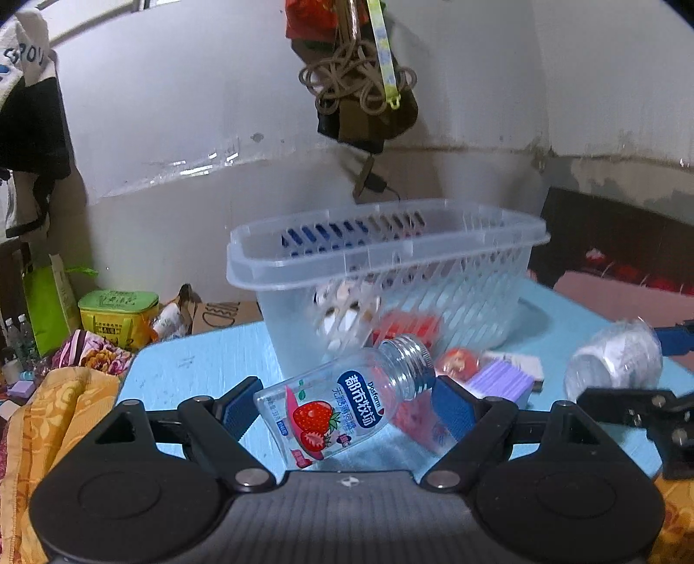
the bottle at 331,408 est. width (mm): 36
